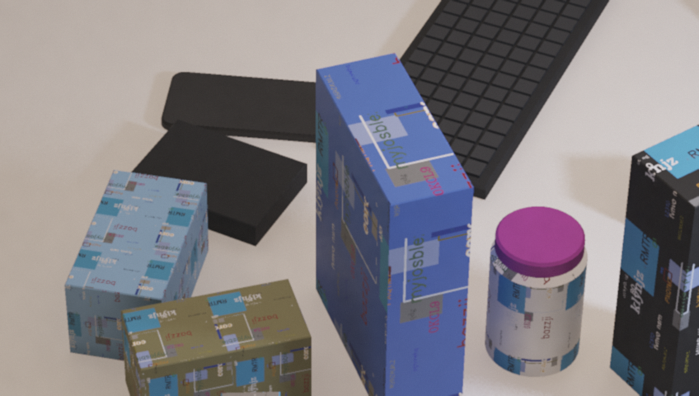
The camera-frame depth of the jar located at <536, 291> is 1.90 meters.
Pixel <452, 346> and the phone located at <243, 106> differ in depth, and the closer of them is pixel <452, 346>.
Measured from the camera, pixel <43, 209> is 2.10 meters away.
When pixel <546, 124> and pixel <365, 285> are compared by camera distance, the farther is pixel <546, 124>.
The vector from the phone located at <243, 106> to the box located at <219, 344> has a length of 0.36 meters.
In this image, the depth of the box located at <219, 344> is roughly 1.88 meters.
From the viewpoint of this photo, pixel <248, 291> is 1.92 meters away.
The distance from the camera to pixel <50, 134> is 2.17 meters.
